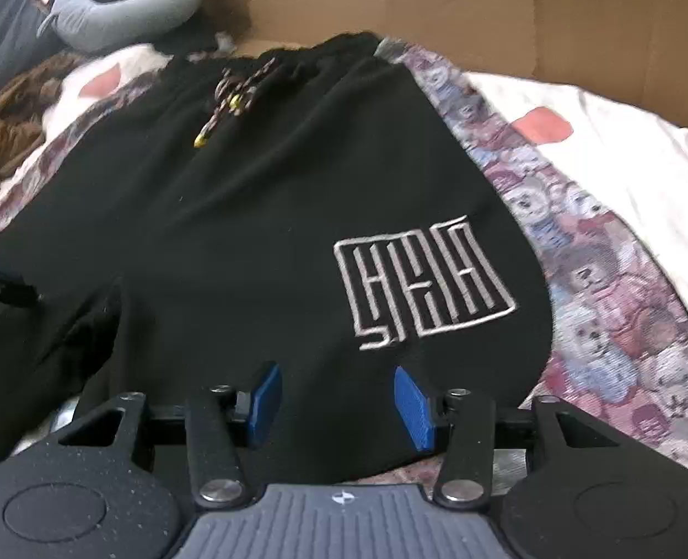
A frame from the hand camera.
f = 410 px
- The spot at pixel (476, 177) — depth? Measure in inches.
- 10.8 in
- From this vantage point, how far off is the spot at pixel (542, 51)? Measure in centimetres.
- 34.6 cm
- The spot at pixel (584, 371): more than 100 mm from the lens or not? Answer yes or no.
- Yes
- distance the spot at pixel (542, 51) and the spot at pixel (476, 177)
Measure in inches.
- 8.5 in
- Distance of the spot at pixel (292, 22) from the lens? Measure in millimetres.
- 573 mm
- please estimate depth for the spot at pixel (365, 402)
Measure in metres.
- 0.182 m
